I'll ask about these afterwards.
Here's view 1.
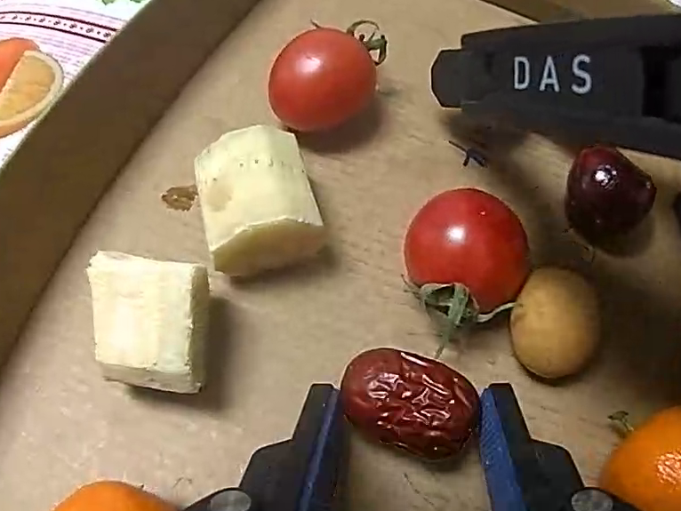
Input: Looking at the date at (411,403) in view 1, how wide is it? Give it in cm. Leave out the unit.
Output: 2.2
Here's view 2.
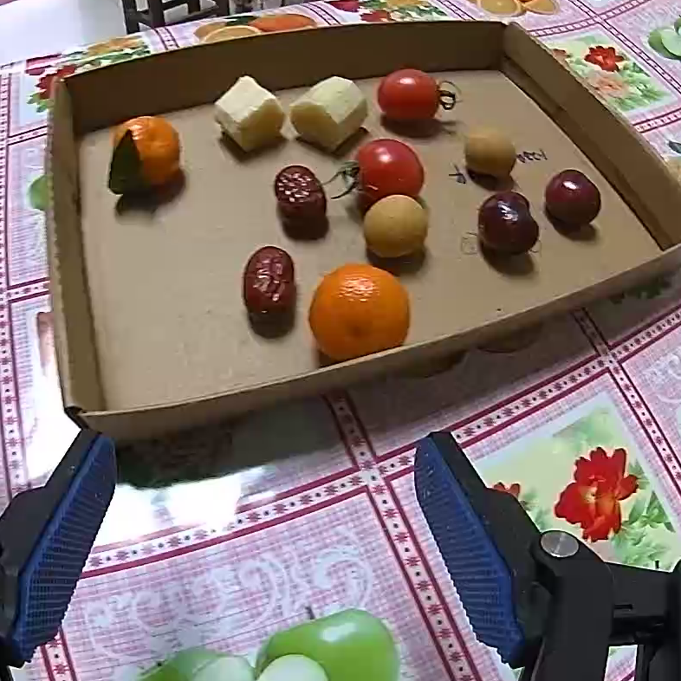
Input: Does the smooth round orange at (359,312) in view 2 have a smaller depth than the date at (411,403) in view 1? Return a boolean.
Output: False
